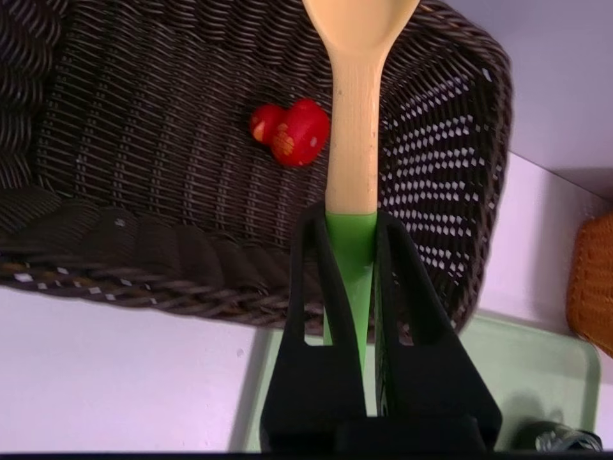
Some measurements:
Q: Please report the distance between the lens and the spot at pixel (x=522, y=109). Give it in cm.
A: Its depth is about 33.5cm.
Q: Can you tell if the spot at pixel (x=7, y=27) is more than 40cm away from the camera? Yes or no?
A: no
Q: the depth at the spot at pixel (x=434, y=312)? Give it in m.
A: 0.090m from the camera.
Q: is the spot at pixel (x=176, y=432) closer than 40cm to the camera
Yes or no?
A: yes
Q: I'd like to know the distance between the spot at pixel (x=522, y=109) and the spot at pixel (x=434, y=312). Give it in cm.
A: The distance is about 31.0cm.
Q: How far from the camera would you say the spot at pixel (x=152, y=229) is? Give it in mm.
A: I'd estimate 236mm.
